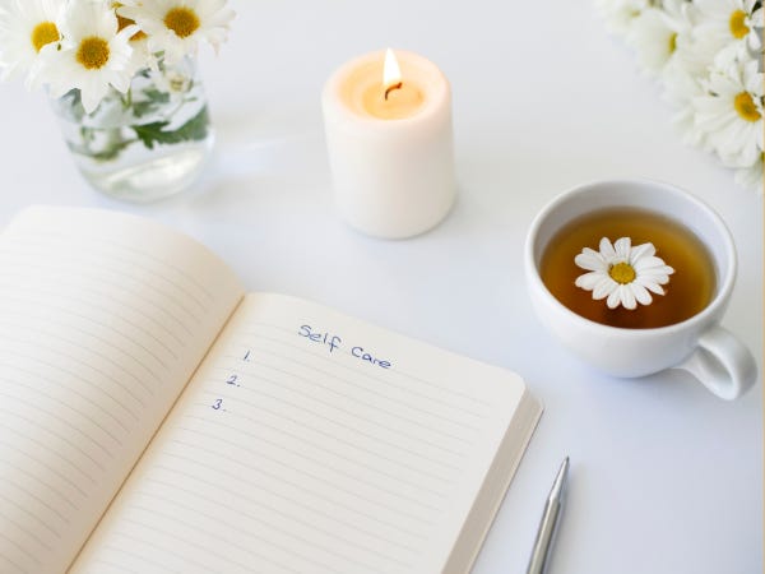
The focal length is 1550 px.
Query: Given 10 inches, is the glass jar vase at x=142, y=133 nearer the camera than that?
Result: No.
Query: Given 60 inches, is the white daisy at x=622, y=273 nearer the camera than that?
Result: Yes.
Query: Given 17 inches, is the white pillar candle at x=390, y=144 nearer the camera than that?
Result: No.
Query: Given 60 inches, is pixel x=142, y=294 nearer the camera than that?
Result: Yes.
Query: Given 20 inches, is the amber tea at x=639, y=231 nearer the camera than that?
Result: No.
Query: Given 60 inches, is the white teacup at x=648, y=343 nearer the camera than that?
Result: Yes.
